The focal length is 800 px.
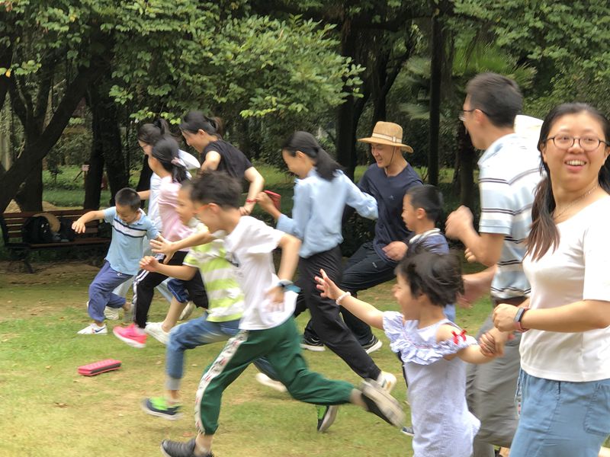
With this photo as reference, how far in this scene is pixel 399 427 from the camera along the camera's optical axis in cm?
487

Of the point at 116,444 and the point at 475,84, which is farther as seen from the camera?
the point at 116,444

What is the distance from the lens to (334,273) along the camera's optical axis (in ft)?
18.9

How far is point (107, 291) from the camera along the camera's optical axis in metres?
7.68

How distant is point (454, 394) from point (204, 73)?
723 centimetres

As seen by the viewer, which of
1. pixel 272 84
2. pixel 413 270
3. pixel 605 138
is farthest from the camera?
pixel 272 84

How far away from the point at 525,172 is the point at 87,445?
3056 mm

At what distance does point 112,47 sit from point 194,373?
5.53m

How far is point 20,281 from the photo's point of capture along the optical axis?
11859 millimetres

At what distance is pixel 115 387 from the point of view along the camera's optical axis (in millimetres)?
6066

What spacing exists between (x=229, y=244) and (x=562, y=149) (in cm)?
205

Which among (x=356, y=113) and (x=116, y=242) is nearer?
(x=116, y=242)

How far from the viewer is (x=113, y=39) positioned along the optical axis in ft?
33.4

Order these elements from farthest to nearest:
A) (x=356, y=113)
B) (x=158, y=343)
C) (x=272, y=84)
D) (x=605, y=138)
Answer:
(x=356, y=113), (x=272, y=84), (x=158, y=343), (x=605, y=138)

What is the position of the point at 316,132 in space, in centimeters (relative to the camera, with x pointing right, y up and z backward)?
(38, 334, -2770)

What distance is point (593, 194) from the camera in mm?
2645

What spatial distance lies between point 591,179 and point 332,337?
3.08 m

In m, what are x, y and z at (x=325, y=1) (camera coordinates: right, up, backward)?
(0.31, 3.39, -11.96)

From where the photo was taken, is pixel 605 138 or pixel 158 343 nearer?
pixel 605 138

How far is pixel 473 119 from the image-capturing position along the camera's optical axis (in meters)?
3.59

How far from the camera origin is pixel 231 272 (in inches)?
192

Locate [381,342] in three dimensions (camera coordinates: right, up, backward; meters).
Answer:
(0.72, -1.07, -7.51)

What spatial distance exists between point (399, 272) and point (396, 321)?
0.27 meters
